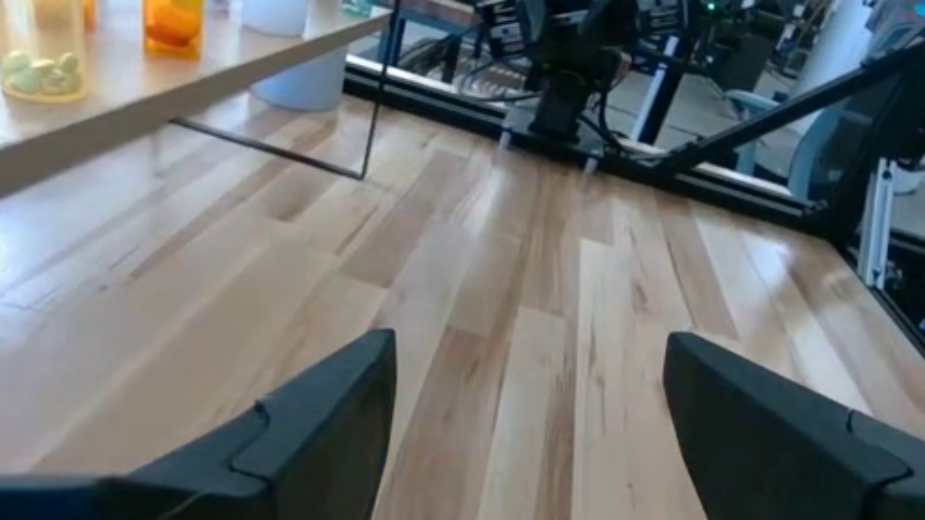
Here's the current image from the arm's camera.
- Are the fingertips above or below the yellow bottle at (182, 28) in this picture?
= below
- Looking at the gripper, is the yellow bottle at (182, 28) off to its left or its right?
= left
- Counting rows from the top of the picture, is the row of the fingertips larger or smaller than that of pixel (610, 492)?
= smaller
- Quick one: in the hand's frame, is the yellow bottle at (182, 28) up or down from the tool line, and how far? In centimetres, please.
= up: 5.9
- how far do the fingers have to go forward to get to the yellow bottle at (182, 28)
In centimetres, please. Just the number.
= 17.1
